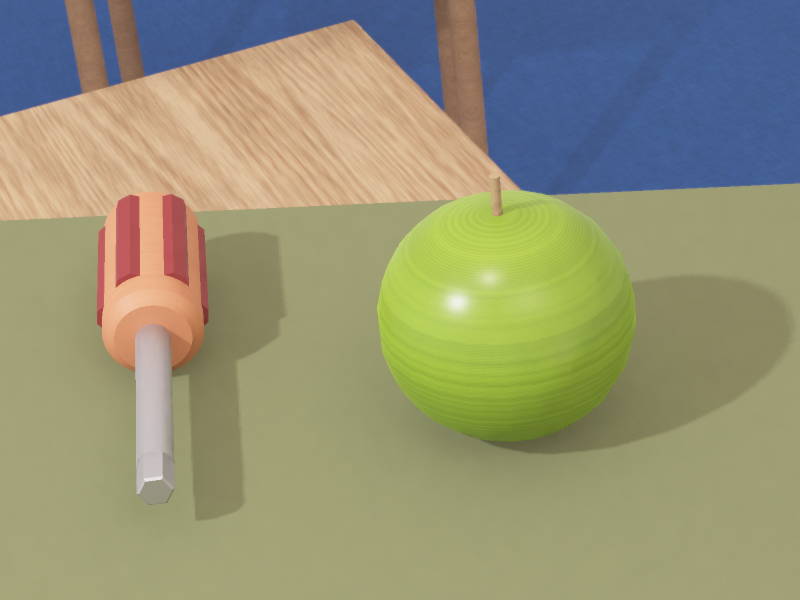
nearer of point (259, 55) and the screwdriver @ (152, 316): screwdriver @ (152, 316)
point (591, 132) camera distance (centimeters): 291.6
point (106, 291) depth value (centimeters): 61.9
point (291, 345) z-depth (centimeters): 62.8
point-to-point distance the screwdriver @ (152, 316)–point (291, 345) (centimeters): 4.0
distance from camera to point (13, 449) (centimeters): 60.1
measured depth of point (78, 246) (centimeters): 68.0
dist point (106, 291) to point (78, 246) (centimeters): 6.4
